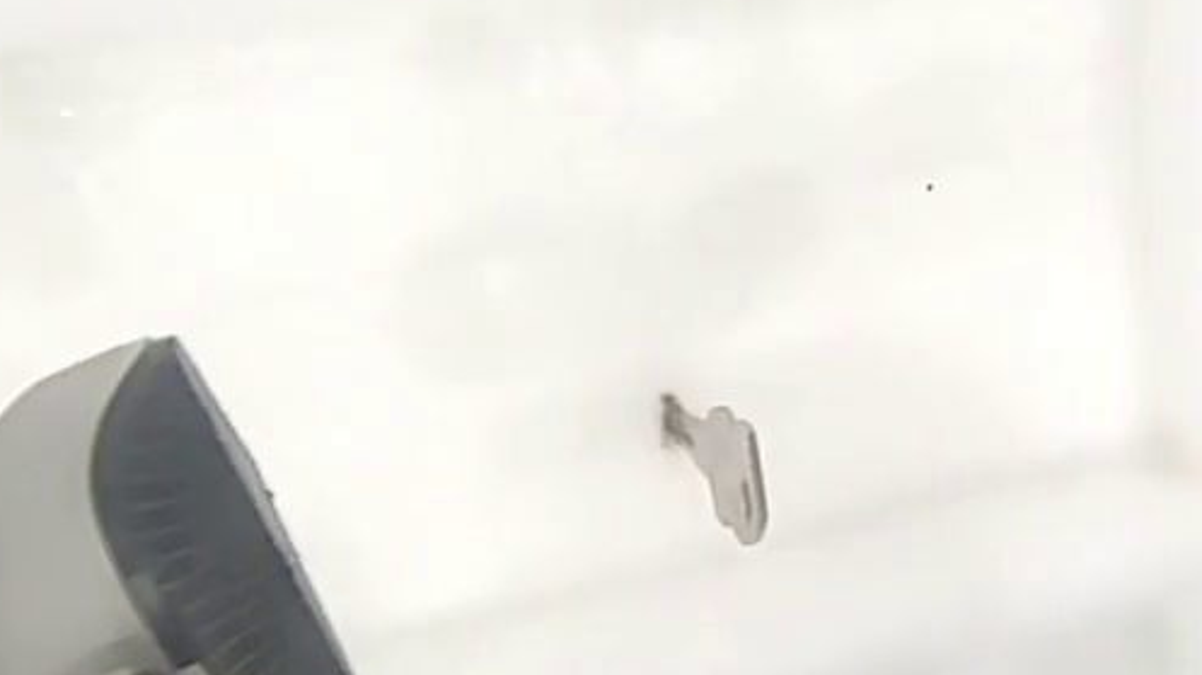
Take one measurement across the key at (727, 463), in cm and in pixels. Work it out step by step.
True span ≈ 3.0 cm
Edges: (678, 397), (768, 517)
Span in the image = √((768 - 678)² + (517 - 397)²) = 150 px
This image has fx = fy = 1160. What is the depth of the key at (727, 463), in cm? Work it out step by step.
Distance from the camera = focal length · true span / span in the image = 1160 · 3.0 / 150 = 23.2 cm
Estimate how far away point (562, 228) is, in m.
0.217
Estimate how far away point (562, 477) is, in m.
0.228
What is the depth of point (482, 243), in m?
0.215
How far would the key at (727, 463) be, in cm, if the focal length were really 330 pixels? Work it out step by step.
Distance from the camera = focal length · true span / span in the image = 330 · 3.0 / 150 = 6.6 cm
